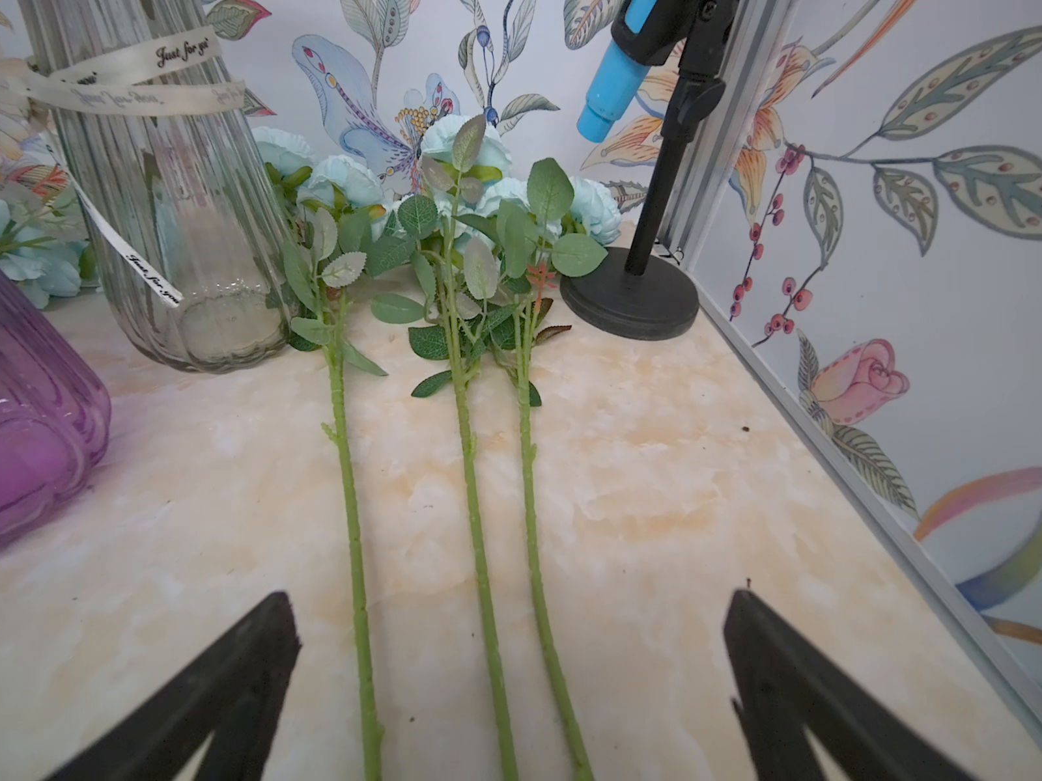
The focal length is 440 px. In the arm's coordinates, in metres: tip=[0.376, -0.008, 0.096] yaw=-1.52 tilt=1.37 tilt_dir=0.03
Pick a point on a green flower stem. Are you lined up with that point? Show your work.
Green flower stem: pixel (373, 730)
Where the gripper would land if lowered straight down: (484, 746)
Error right in the picture ~ -0.038 m
Error up in the picture ~ 0.001 m
Picture right, in the arm's axes = (cos(yaw), sin(yaw)) = (cos(-1.52), sin(-1.52)) = (0.051, -0.999)
Picture up, in the arm's axes = (-sin(yaw), cos(yaw)) = (0.999, 0.051)
Move = error right * picture right + error up * picture up = -0.038 * (0.051, -0.999) + 0.001 * (0.999, 0.051) = (-0.001, 0.038) m
Target = tip + move = (0.376, -0.008) + (-0.001, 0.038) = (0.375, 0.030) m
Distance to move = sqrt((-0.001)**2 + 0.038**2) = 0.038 m
Lined up (within 0.02 m)? 0.038 >= 0.02, so no
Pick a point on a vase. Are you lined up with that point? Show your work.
Vase: pixel (173, 174)
Where the gripper would land if lowered straight down: (484, 746)
Error right in the picture ~ -0.153 m
Error up in the picture ~ 0.158 m
Picture right, in the arm's axes = (cos(yaw), sin(yaw)) = (cos(-1.52), sin(-1.52)) = (0.051, -0.999)
Picture up, in the arm's axes = (-sin(yaw), cos(yaw)) = (0.999, 0.051)
Move = error right * picture right + error up * picture up = -0.153 * (0.051, -0.999) + 0.158 * (0.999, 0.051) = (0.150, 0.161) m
Target = tip + move = (0.376, -0.008) + (0.150, 0.161) = (0.526, 0.153) m
Distance to move = sqrt(0.150**2 + 0.161**2) = 0.220 m
Lined up (within 0.02 m)? 0.220 >= 0.02, so no
